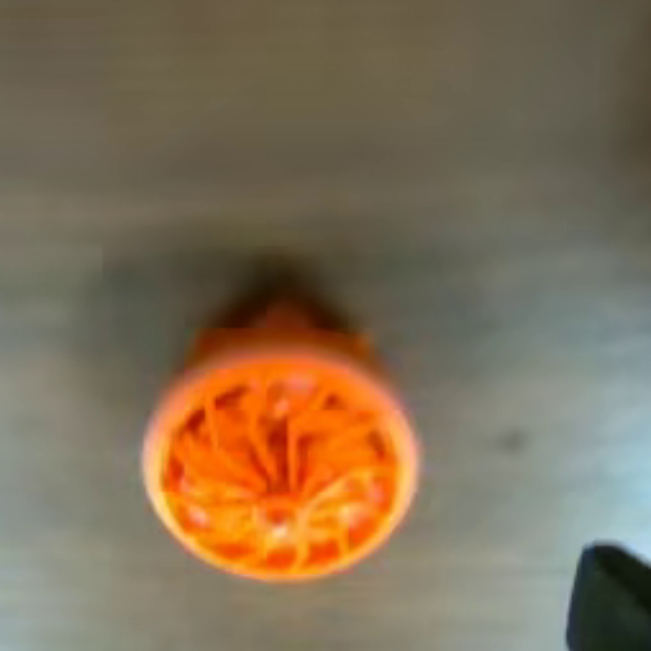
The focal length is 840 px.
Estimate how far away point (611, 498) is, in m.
0.184
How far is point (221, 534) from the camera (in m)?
0.156
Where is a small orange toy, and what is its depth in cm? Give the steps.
Position in the image: (280, 460)
Edge pixels: (189, 359), (378, 547)
Span in pixels = sqrt((378 - 189)^2 + (547 - 359)^2) = 267 px
Physical span: about 4.9 cm
Distance from the camera = focal length * physical span / span in pixels = 840 * 4.9 / 267 = 15.4 cm
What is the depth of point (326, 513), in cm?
15.2
